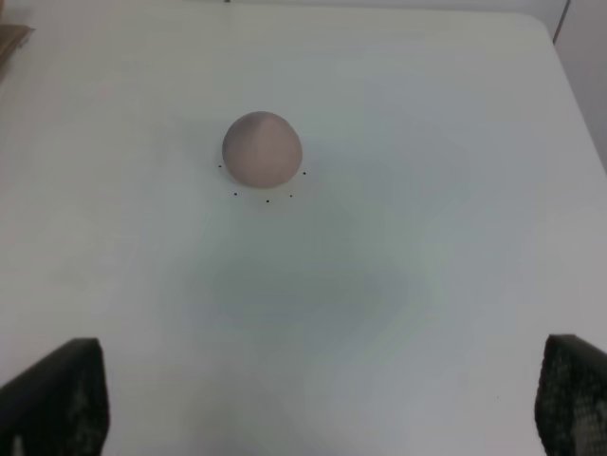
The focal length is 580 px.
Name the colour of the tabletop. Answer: The tabletop is white.
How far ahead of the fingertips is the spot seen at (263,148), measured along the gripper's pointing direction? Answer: 359 millimeters
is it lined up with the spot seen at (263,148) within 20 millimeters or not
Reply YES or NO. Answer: NO
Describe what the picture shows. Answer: A rounded object rests on a pale table with a few small dark dots near it, while dark gripper fingers show at the lower corners.
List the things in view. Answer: Round pinkish object, table, small dark dots, two gripper fingers
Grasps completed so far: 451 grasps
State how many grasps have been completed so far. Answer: 451 grasps have been completed so far.
